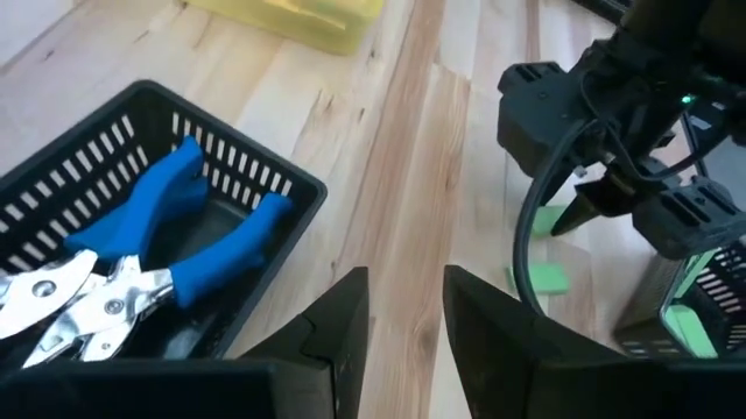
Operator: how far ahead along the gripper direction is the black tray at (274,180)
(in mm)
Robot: 110 mm in the pointing direction.
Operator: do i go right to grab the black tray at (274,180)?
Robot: No.
